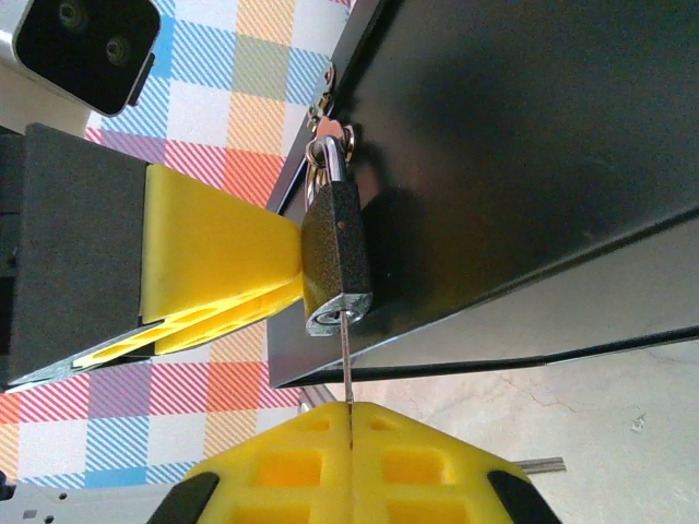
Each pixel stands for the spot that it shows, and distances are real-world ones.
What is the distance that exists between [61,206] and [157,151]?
60.7 centimetres

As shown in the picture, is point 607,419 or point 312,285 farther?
point 607,419

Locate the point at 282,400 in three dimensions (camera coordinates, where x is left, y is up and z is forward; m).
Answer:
(0.111, -0.243, 0.763)

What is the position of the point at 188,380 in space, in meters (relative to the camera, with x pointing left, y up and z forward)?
(0.255, -0.191, 0.699)

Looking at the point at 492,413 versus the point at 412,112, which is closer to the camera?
the point at 412,112

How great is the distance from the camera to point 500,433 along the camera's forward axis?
301 mm

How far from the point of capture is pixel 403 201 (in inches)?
3.54

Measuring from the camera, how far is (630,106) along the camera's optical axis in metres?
0.046

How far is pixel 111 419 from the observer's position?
2.176ft

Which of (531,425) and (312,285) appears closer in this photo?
(312,285)

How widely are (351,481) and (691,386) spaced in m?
0.204

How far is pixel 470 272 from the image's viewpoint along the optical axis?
7.0cm

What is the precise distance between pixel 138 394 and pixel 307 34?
2.097ft

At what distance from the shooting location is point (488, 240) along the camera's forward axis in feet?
0.213

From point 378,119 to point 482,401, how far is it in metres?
0.275

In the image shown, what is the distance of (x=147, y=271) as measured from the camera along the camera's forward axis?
3.54 inches

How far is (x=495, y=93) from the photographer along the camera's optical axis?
65mm
